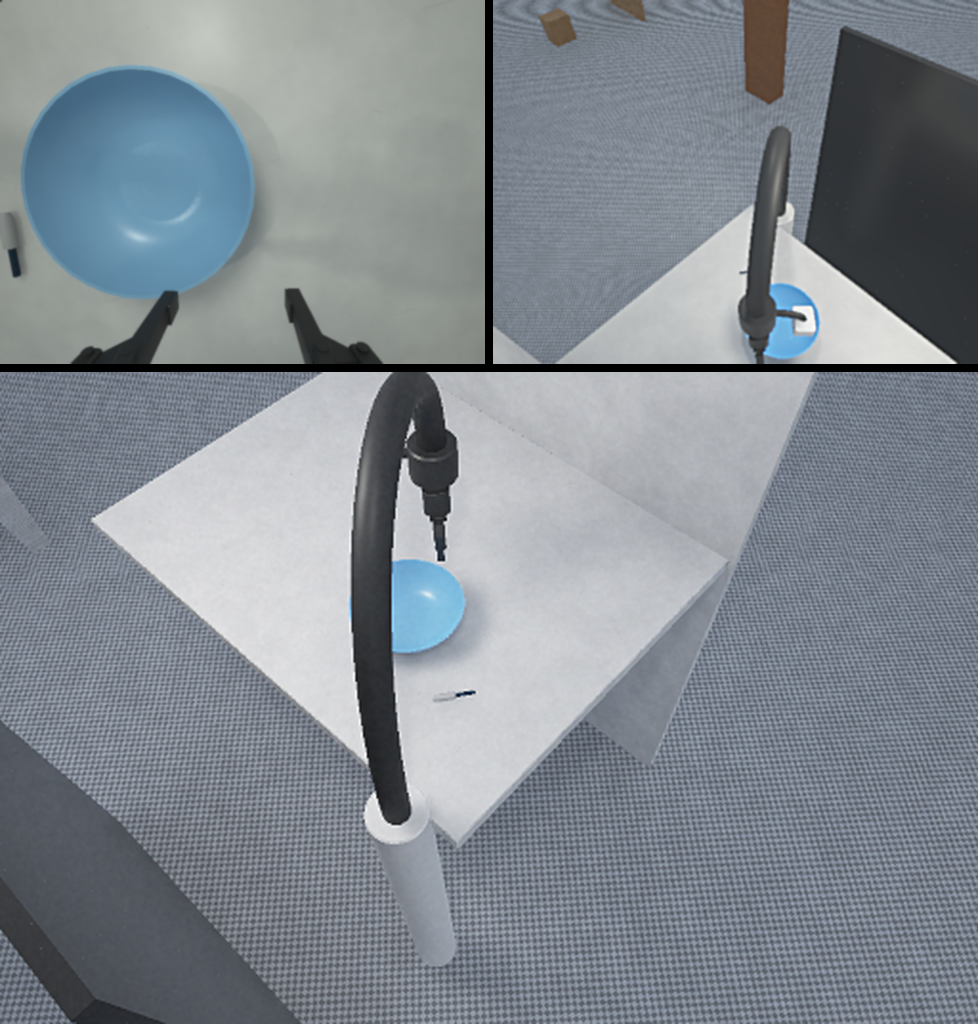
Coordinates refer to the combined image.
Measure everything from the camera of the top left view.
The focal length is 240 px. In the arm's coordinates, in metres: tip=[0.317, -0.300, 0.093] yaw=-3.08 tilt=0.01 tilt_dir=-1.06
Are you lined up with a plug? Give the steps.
Plug: pixel (10, 241)
Going straight down, the gripper lands at: (237, 240)
Offset right in the image ≈ -0.219 m
Offset up in the image ≈ 0.007 m
Image right, in the arm's axes = (cos(yaw), sin(yaw)) = (cos(-3.08), sin(-3.08)) = (-0.998, -0.062)
Image up, in the arm's axes = (-sin(yaw), cos(yaw)) = (0.062, -0.998)
Move = offset right · image right + offset up · image up = -0.219 · (-0.998, -0.062) + 0.007 · (0.062, -0.998) = (0.219, 0.007) m
New position = tip + move = (0.317, -0.300) + (0.219, 0.007) = (0.536, -0.293) m
Distance to move = √(0.219² + 0.007²) = 0.219 m
Lined up (within 0.02 m)? 0.219 ≥ 0.02, so no
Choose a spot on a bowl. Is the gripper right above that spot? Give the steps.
Bowl: pixel (137, 181)
Going straight down, the gripper lands at: (237, 240)
Offset right in the image ≈ -0.094 m
Offset up in the image ≈ 0.062 m
Image right, in the arm's axes = (cos(yaw), sin(yaw)) = (cos(-3.08), sin(-3.08)) = (-0.998, -0.062)
Image up, in the arm's axes = (-sin(yaw), cos(yaw)) = (0.062, -0.998)
Move = offset right · image right + offset up · image up = -0.094 · (-0.998, -0.062) + 0.062 · (0.062, -0.998) = (0.098, -0.056) m
New position = tip + move = (0.317, -0.300) + (0.098, -0.056) = (0.415, -0.356) m
Distance to move = √(0.098² + (-0.056)²) = 0.113 m
Lined up (within 0.02 m)? 0.113 ≥ 0.02, so no
